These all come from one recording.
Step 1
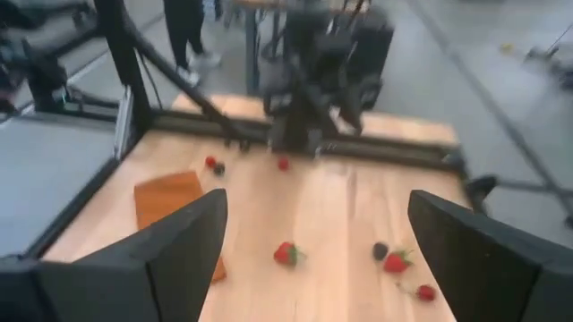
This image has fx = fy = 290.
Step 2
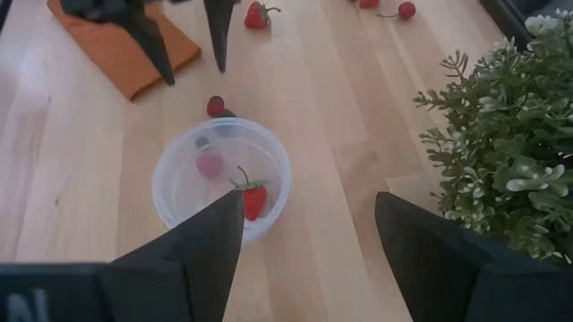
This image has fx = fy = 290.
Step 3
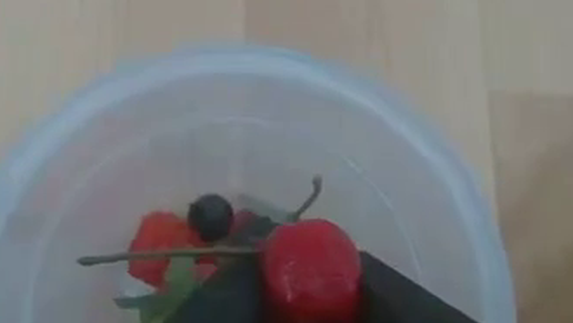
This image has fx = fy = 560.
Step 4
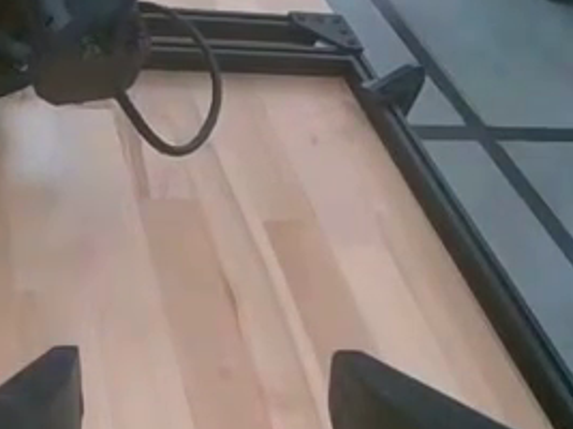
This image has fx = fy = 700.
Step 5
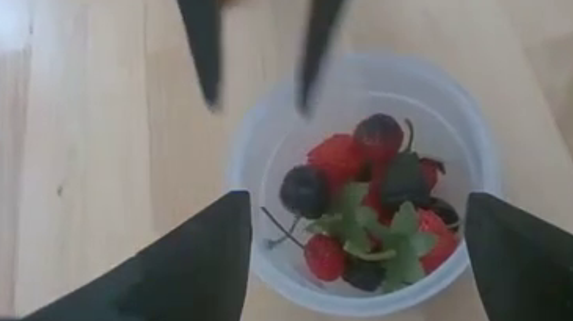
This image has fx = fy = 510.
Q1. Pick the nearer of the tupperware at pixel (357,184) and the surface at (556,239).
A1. The surface at (556,239)

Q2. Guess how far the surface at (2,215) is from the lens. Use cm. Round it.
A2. 34 cm

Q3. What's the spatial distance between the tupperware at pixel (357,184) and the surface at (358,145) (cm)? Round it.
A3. 2 cm

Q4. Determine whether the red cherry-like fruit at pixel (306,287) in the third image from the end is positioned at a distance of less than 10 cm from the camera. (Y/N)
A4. Y

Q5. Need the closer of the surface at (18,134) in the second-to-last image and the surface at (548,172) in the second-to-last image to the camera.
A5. The surface at (18,134) in the second-to-last image

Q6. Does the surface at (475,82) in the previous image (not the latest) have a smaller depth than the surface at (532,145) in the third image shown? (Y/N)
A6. N

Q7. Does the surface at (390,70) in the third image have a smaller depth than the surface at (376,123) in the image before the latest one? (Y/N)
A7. Y

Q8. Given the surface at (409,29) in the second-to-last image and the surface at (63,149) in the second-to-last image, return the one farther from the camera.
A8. The surface at (409,29) in the second-to-last image

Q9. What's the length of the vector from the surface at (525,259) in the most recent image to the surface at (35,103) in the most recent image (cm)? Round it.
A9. 37 cm

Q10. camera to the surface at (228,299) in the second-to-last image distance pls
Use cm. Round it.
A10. 47 cm

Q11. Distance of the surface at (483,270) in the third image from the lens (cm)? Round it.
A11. 11 cm

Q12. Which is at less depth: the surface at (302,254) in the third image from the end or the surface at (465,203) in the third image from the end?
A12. The surface at (302,254) in the third image from the end

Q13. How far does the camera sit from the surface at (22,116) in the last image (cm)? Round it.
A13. 37 cm

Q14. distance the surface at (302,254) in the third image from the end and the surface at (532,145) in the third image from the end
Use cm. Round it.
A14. 16 cm

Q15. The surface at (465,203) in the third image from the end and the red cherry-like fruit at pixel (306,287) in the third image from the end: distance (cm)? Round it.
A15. 5 cm

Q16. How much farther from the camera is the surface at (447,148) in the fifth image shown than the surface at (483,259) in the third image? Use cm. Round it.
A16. 11 cm

